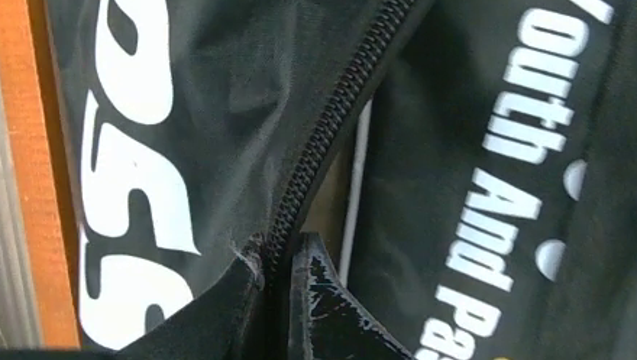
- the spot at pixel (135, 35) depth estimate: 194 mm.
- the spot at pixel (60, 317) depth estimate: 254 mm.
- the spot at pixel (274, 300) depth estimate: 106 mm.
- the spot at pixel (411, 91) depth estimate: 174 mm.
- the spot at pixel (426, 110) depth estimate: 173 mm.
